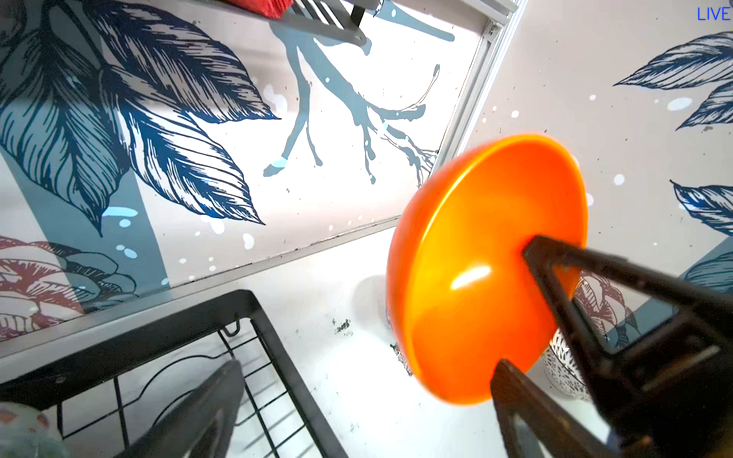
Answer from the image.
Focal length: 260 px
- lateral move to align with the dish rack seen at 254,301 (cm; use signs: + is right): -12.6
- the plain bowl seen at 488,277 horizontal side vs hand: right
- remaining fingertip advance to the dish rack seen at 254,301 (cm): 17.0
